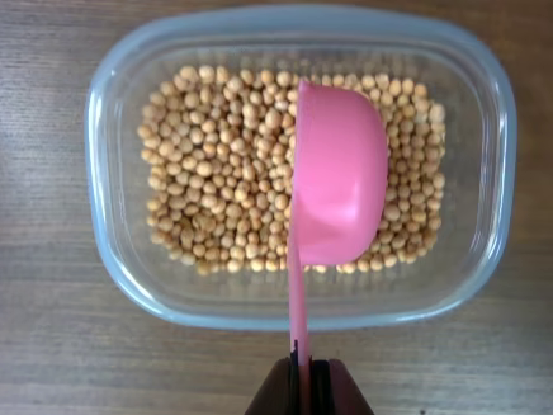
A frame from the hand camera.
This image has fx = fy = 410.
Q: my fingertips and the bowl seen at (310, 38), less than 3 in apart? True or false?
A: false
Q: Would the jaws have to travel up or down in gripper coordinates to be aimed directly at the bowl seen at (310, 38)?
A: up
